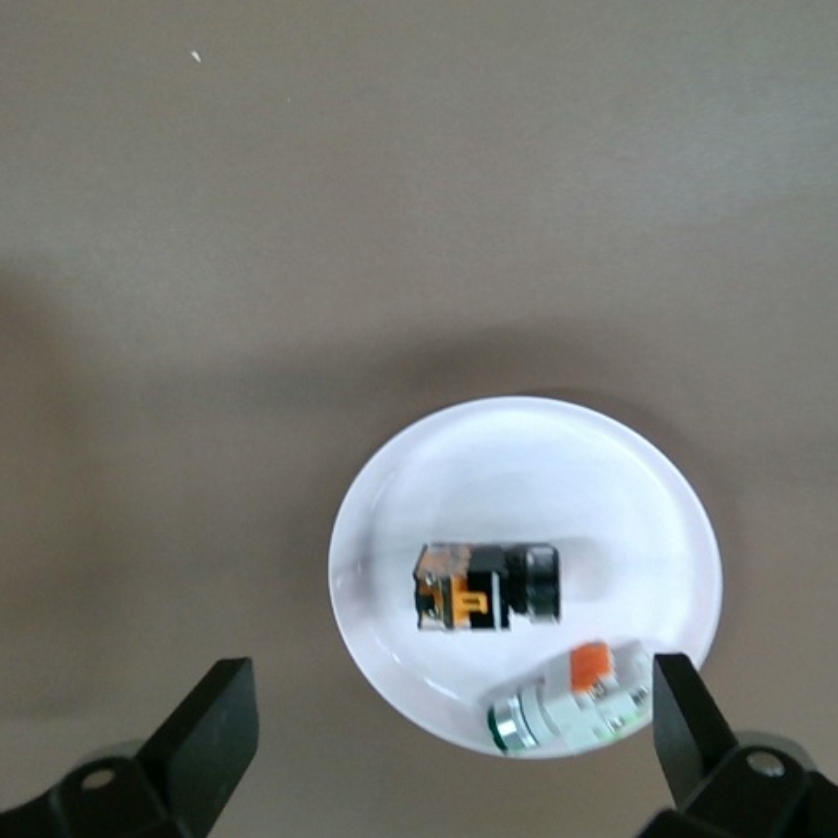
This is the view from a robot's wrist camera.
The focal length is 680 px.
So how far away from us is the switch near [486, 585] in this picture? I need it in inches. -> 11.8 in
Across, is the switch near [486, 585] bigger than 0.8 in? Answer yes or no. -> yes
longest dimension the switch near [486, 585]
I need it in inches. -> 2.5 in
